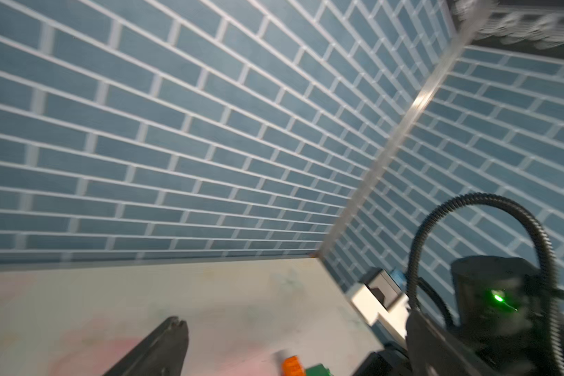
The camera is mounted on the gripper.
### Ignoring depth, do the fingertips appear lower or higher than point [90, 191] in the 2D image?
lower

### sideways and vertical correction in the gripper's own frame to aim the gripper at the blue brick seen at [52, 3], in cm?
left: 29.3cm, up: 14.6cm

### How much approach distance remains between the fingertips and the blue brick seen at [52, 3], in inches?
11.2in

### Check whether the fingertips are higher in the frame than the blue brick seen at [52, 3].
no

